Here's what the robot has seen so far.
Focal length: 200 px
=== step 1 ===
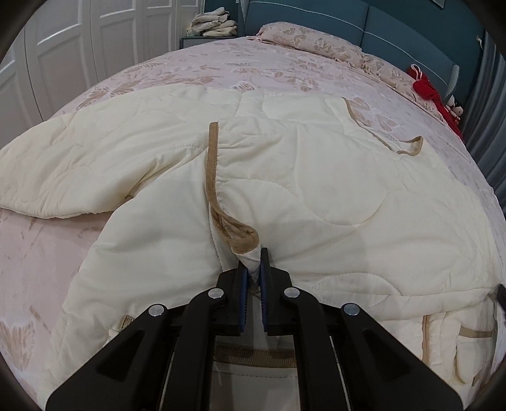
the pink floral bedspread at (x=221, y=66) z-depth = 38.1 centimeters
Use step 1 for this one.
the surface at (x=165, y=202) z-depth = 11.1 centimeters
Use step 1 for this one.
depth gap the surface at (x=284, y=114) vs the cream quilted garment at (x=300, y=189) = 6.5 centimeters
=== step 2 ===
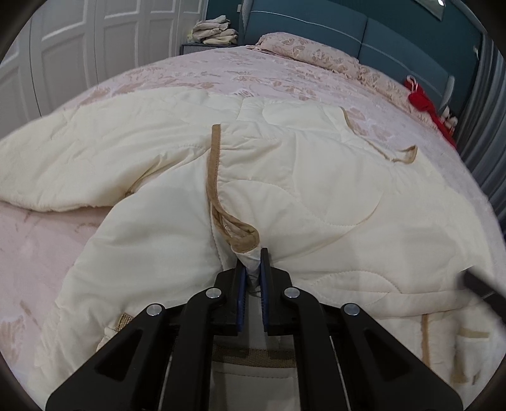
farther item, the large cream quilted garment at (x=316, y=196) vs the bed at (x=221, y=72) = the bed
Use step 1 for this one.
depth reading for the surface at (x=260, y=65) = 42.5 centimeters
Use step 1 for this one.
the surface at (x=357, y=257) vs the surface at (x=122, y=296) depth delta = 3.5 centimeters
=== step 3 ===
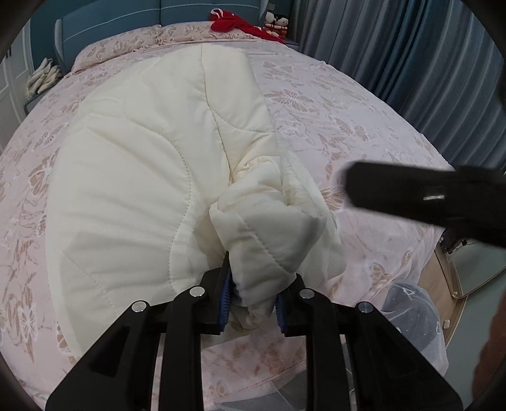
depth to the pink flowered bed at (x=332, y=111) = 44.4 centimeters
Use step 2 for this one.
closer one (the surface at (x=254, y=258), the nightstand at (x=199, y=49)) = the surface at (x=254, y=258)
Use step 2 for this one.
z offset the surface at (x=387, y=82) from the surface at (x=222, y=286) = 75.6 centimeters
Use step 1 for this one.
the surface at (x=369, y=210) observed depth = 13.8 centimeters
